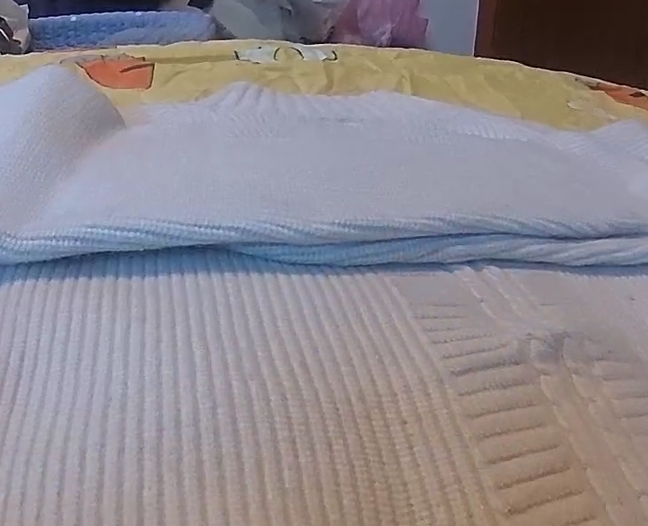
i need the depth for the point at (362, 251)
Maybe 26.0 centimetres.

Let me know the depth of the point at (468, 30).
Roughly 230.6 centimetres from the viewpoint.

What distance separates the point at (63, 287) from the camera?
Estimated at 22.1 centimetres.

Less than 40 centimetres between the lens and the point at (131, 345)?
yes

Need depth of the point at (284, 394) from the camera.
Roughly 18.4 centimetres from the viewpoint.

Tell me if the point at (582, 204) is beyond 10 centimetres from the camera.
yes

